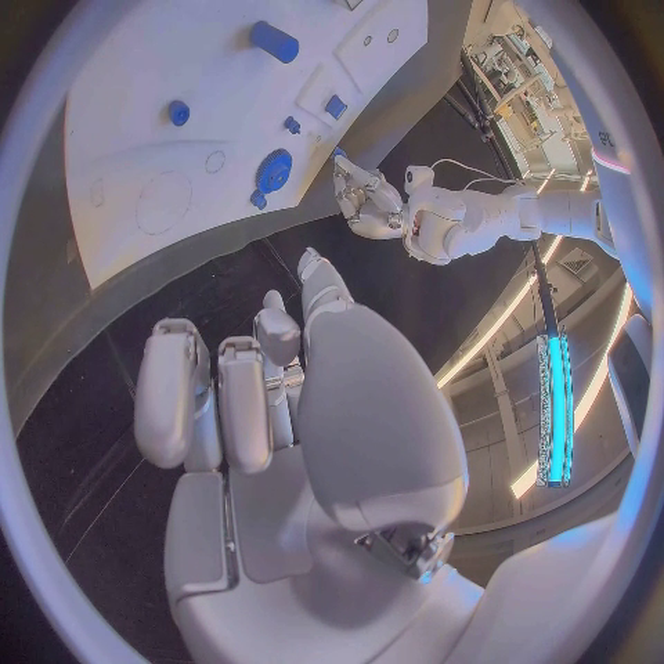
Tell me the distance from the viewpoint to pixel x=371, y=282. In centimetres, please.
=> Around 105.5 centimetres.
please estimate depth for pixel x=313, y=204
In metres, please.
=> Around 0.482 metres.
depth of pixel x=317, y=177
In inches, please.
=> Around 14.5 inches.
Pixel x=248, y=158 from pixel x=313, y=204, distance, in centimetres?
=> Around 32.8 centimetres.
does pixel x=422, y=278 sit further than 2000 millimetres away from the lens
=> No.
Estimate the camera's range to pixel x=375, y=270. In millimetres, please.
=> Around 1031 millimetres.
